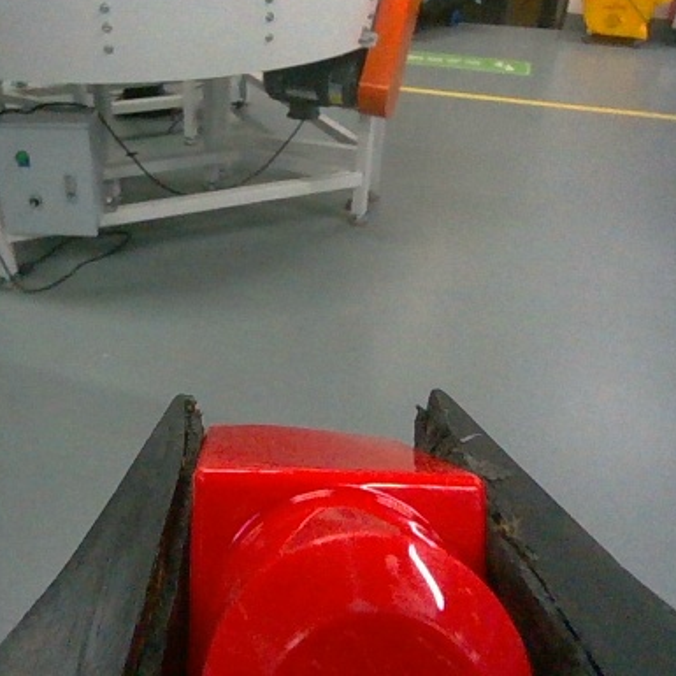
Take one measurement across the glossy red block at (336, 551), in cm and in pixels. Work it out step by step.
Real span ≈ 2.9 cm
Opposite edges: (192, 551), (483, 551)
Span in pixels = 483 − 192 = 291 px
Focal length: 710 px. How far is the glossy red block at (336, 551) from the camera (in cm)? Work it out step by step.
Distance from the camera = focal length × real span / span in pixels = 710 × 2.9 / 291 = 7.1 cm
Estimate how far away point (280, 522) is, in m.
0.071
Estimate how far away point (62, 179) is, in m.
1.836
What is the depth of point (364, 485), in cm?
7.5
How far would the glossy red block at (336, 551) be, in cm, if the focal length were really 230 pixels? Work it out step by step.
Distance from the camera = focal length × real span / span in pixels = 230 × 2.9 / 291 = 2.3 cm
